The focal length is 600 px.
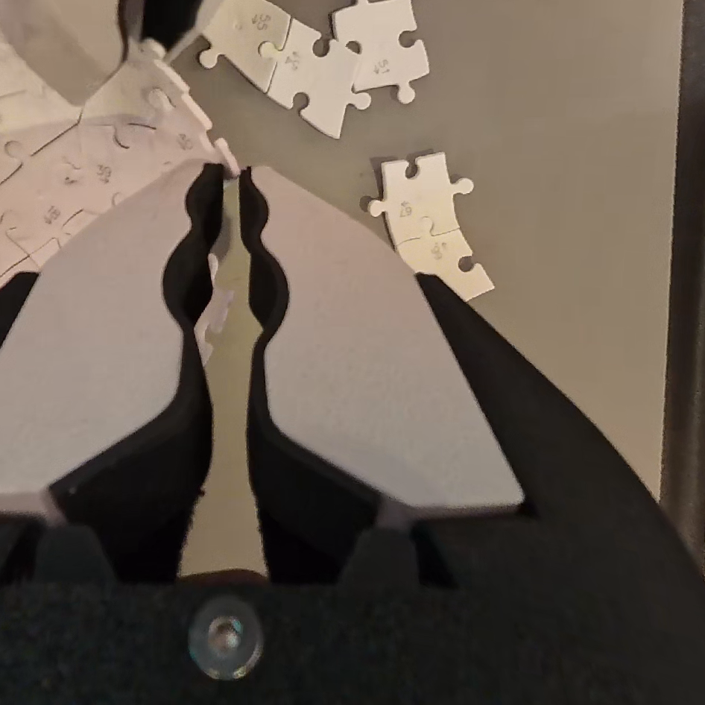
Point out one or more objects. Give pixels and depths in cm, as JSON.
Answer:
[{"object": "grey bench", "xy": [525, 124], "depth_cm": 21.8}]

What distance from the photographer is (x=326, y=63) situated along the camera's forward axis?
0.182m

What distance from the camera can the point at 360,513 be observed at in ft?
0.236

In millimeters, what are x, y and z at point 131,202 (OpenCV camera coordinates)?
(-41, -27, 101)

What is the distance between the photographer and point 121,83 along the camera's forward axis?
0.131m

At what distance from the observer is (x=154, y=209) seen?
0.100 meters

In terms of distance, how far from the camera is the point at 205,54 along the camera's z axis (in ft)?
0.551

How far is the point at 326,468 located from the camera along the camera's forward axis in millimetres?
72

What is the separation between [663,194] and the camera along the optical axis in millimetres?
247

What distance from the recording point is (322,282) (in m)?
0.093
